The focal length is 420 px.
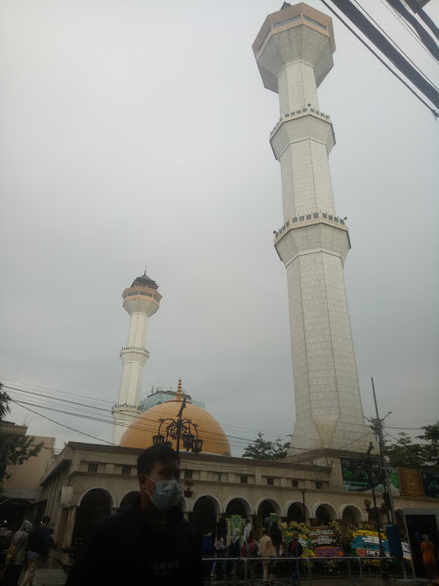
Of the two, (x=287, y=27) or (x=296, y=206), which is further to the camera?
(x=287, y=27)

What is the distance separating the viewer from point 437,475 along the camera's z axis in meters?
26.6

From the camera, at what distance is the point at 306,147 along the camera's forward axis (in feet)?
116

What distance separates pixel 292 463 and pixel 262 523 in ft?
13.3

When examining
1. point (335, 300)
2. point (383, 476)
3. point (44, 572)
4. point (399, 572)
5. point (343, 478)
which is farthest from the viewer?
point (335, 300)

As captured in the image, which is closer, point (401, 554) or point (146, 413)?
point (401, 554)

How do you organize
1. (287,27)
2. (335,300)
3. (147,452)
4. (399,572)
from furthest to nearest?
(287,27), (335,300), (399,572), (147,452)

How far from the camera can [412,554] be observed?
39.3 feet

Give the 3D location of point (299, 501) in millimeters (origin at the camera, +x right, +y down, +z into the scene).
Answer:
(4244, 10983, 22172)

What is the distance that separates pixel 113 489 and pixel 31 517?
64.7 ft

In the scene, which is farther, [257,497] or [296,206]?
[296,206]

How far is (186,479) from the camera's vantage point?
2042 cm

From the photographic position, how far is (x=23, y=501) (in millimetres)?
27938

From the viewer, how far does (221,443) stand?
83.0ft

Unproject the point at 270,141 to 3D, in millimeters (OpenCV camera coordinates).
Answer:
(4682, -13868, 38438)

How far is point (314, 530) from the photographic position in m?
17.1

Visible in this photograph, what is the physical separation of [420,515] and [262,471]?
39.5ft

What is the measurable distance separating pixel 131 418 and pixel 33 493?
10.4 meters

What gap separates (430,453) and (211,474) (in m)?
22.2

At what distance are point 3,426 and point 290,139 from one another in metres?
33.5

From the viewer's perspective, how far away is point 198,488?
20.2m

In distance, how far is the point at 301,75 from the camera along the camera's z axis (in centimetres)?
3909

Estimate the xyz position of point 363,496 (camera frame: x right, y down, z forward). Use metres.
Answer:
(8.23, 11.63, 24.05)
